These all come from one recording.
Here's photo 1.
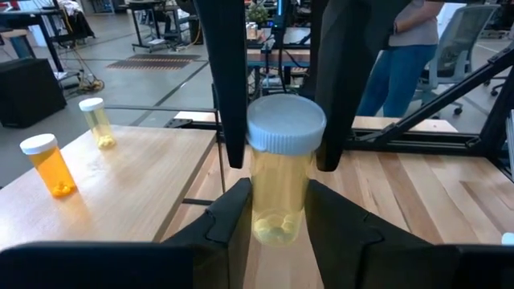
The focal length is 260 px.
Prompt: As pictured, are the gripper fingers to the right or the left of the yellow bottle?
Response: Right

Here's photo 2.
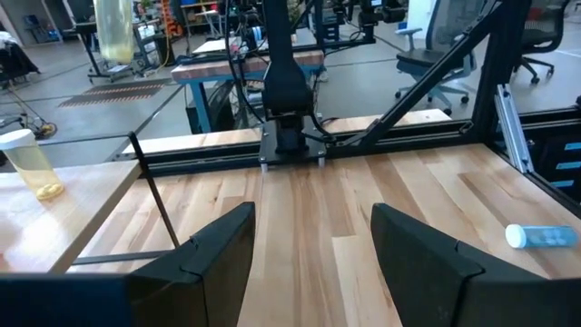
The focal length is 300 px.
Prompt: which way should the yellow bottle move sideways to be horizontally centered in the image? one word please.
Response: Right

